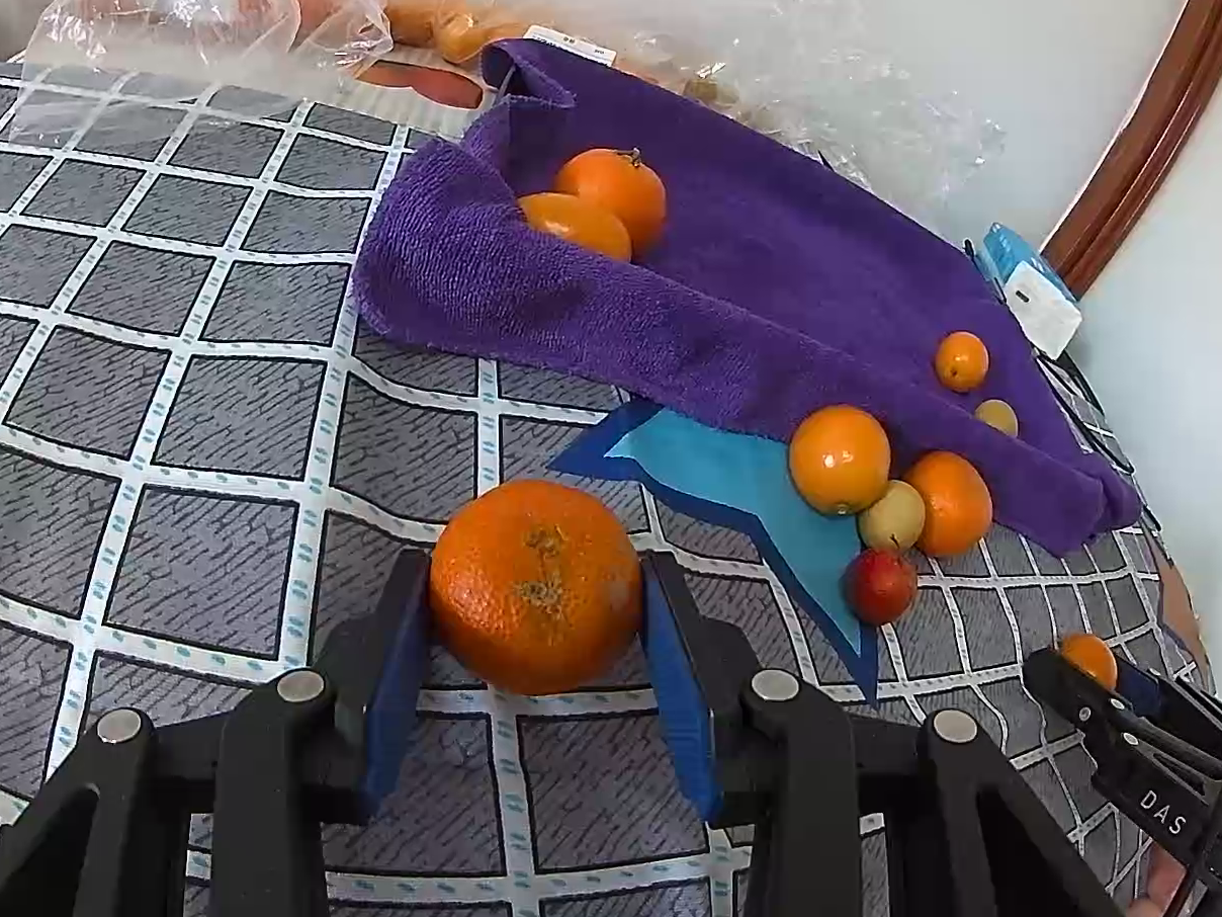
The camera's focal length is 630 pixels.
If a photographer sorted just the large orange seen at (x=536, y=572) and the oval orange fruit seen at (x=840, y=457) into near and far layers, would the large orange seen at (x=536, y=572) go in the foreground or the background?
the foreground

Seen by the camera, which item is not farther left, the large orange seen at (x=536, y=572) or the oval orange fruit seen at (x=840, y=457)?
the oval orange fruit

If one person said the oval orange fruit seen at (x=840, y=457) is left of the large orange seen at (x=536, y=572) and another said the large orange seen at (x=536, y=572) is left of the oval orange fruit seen at (x=840, y=457), which claim would be wrong, the first claim or the second claim?
the first claim

